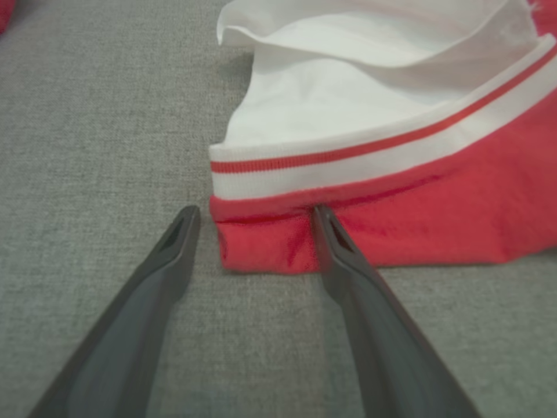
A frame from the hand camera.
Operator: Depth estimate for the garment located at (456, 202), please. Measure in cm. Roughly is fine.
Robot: 11 cm
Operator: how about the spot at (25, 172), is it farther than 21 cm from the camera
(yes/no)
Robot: no
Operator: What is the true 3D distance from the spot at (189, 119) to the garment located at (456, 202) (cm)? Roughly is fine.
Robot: 11 cm
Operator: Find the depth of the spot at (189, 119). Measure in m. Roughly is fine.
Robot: 0.12 m
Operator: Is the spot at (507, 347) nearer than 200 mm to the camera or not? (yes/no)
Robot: yes
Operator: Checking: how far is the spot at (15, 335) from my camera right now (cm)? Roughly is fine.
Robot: 7 cm
